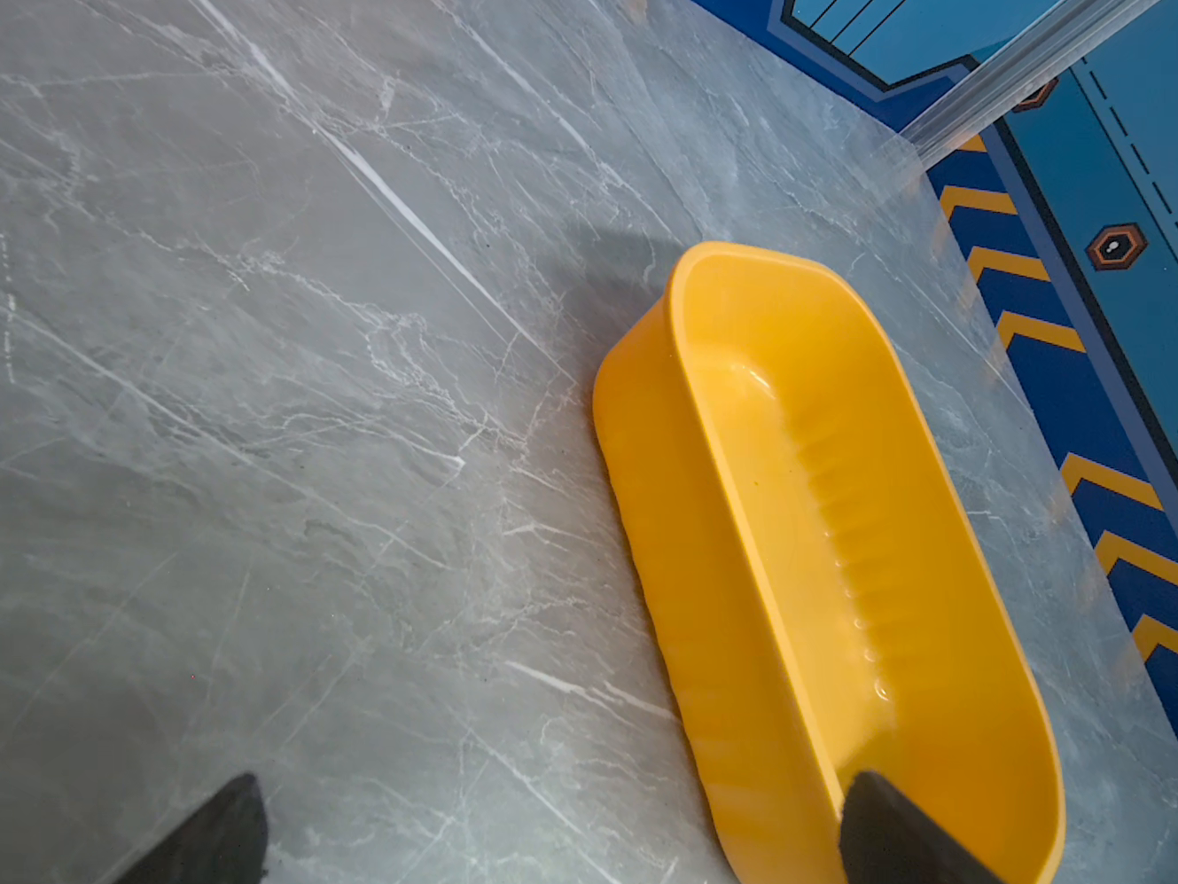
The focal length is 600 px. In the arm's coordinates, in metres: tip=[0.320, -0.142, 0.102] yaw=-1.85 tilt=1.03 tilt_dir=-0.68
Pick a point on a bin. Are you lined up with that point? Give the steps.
Bin: at (833, 517)
Going straight down, the gripper lands at: (374, 801)
Gap right in the picture ≈ 0.228 m
Gap up in the picture ≈ 0.120 m
Picture right, in the arm's axes = (cos(yaw), sin(yaw)) = (cos(-1.85), sin(-1.85)) = (-0.276, -0.961)
Picture up, in the arm's axes = (-sin(yaw), cos(yaw)) = (0.961, -0.276)
Move = gap right × picture right + gap up × picture up = 0.228 × (-0.276, -0.961) + 0.120 × (0.961, -0.276) = (0.052, -0.252) m
Target = tip + move = (0.320, -0.142) + (0.052, -0.252) = (0.372, -0.394) m
Length of the move = √(0.052² + (-0.252)²) = 0.257 m
Lined up (within 0.02 m)? 0.257 ≥ 0.02, so no
